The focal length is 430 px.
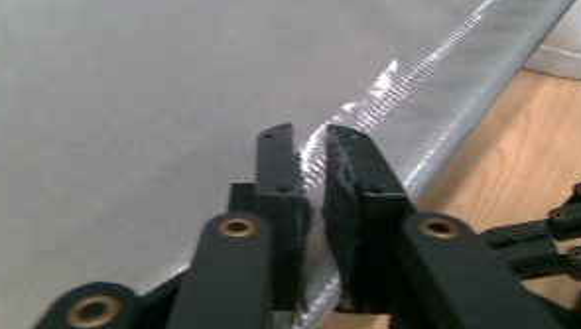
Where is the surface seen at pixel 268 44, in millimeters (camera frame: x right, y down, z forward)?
(-9, -49, 175)

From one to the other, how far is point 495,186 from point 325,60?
0.868 feet

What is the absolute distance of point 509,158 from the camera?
394mm

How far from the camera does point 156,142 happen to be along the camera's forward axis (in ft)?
0.465

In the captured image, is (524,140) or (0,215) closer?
(0,215)

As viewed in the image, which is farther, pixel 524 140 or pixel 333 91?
pixel 524 140

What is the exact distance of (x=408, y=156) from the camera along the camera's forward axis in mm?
111

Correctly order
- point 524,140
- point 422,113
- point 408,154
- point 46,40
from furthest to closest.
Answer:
1. point 524,140
2. point 46,40
3. point 422,113
4. point 408,154

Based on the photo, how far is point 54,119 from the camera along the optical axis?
0.138m

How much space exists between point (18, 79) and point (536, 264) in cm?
26.3

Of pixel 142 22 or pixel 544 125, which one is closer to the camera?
pixel 142 22

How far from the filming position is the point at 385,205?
0.253ft

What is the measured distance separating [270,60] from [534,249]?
0.179m

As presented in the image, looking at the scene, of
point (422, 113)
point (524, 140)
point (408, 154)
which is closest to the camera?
point (408, 154)

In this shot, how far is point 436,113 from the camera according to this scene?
135 millimetres

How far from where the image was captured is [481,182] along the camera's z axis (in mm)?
374

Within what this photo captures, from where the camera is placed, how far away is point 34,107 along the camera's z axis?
0.140m

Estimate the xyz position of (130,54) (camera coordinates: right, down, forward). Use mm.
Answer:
(-62, -43, 162)

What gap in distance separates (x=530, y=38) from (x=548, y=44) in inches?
12.86

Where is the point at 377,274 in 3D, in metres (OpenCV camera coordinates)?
(0.016, 0.020, 0.081)

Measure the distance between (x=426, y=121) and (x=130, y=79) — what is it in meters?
0.105

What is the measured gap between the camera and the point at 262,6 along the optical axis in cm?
18.4

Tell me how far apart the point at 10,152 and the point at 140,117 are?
0.041 metres
